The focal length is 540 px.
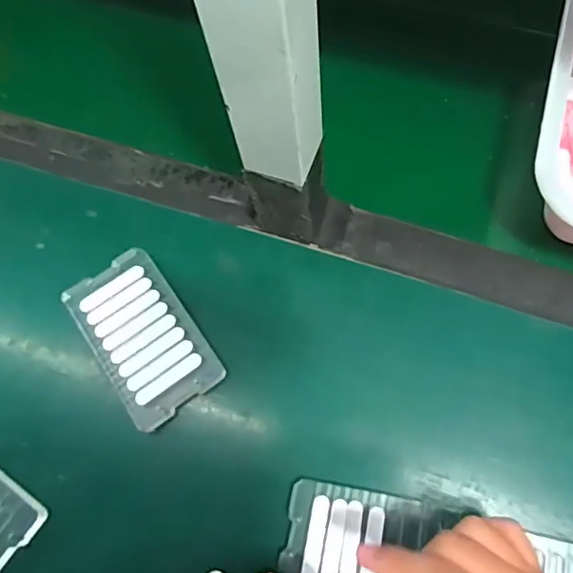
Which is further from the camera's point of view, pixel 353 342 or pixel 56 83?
pixel 56 83

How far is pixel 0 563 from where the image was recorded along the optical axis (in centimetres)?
37.0

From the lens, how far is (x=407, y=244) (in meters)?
0.415

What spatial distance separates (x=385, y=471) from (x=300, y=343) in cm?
10.5

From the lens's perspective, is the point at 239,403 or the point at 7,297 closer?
the point at 239,403

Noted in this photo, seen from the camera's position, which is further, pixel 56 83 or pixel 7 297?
pixel 56 83

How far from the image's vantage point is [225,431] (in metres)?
0.385

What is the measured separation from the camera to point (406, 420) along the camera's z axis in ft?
1.230

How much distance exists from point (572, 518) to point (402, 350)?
0.502ft

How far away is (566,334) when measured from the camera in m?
0.365

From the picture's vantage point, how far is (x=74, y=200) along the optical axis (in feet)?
1.485

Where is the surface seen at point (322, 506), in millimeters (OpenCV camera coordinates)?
(25, 140, 354)

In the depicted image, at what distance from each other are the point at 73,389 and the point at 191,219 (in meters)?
0.150

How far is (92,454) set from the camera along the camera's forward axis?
392 mm

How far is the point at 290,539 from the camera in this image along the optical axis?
0.354 metres

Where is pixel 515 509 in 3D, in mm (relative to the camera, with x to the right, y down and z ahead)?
(152, 146, 350)

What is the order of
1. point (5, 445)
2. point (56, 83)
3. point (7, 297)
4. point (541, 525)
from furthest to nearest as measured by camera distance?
point (56, 83) → point (7, 297) → point (5, 445) → point (541, 525)

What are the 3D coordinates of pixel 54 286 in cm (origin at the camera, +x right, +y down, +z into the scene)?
(-17.6, -0.2, 43.5)

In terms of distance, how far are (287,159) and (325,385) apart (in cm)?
16.5

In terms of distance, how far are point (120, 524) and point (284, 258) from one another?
21.0cm

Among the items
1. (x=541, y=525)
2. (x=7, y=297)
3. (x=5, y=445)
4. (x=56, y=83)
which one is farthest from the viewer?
(x=56, y=83)

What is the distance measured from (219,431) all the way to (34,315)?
172 millimetres

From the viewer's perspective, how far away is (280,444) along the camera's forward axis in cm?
37.7
